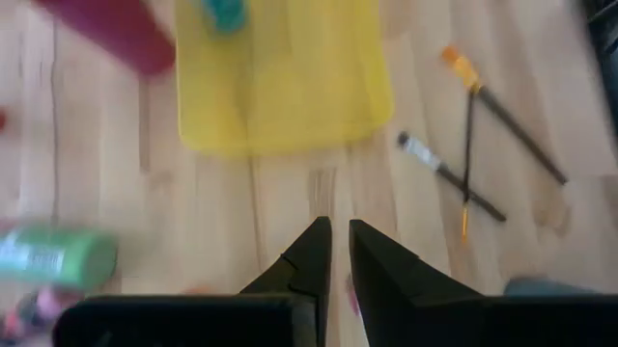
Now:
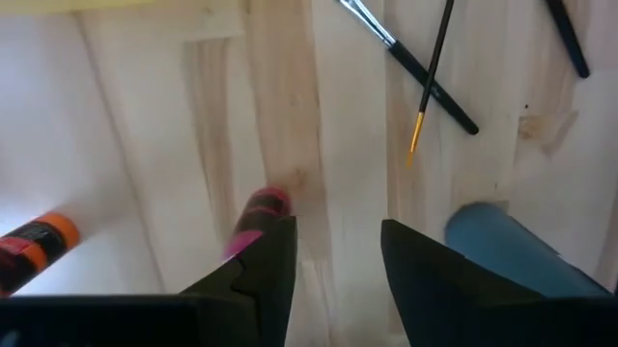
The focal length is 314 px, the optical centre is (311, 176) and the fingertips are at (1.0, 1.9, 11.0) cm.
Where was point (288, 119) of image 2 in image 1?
[375, 215]
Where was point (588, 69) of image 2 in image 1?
[565, 178]
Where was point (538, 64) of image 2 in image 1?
[532, 176]
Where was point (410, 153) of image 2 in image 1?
[463, 236]
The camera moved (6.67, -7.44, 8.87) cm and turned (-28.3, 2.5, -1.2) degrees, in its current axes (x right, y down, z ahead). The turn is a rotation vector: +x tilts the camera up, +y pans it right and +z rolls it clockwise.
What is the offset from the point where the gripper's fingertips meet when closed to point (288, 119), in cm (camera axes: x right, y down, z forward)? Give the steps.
Same point in image 1: (375, 215)
Lens distortion: small
Corrected for the turn = (375, 215) rotated by (28.3, -2.5, 1.2) degrees = (365, 56)
Parallax in x = 365 - 288 = 77 px
Pixels from centre = 365 - 311 = 54 px
Depth = (focal length * move right - pixels from centre * move ahead) / parallax = (314 * 6.67 - 54 * 8.87) / 77 = (2094.38 - 478.98) / 77 = 1615.4 / 77 = 21.0 cm
Right of the camera = (x - centre x) * depth / focal length = (288 - 311) * 21.0 / 314 = -1.5 cm
Down from the camera = (y - centre y) * depth / focal length = (119 - 176) * 21.0 / 314 = -3.8 cm
Offset = (right, down, depth) - fingertips = (-1.5, -3.8, 21.0) - (1.0, 1.9, 11.0) = (-2.5, -5.7, 10.0) cm
Between the fingers? no
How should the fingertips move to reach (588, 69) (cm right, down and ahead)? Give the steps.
Same point in image 1: (565, 178)
Lens distortion: small
Corrected for the turn = (565, 178) rotated by (28.3, -2.5, 1.2) degrees = (574, 19)
Parallax in y = 19 - 69 = -50 px
Pixels from centre = 19 - 176 = -157 px
Depth = (focal length * move down - pixels from centre * move ahead) / parallax = (314 * (-7.44) - (-157) * 8.87) / (-50) = (-2336.16 - (-1392.59)) / (-50) = -943.57 / (-50) = 18.9 cm
Right of the camera: about 16.9 cm
Down from the camera: about -6.5 cm
Offset = (right, down, depth) - fingertips = (16.9, -6.5, 18.9) - (1.0, 1.9, 11.0) = (15.9, -8.4, 7.9) cm
Between the fingers? no
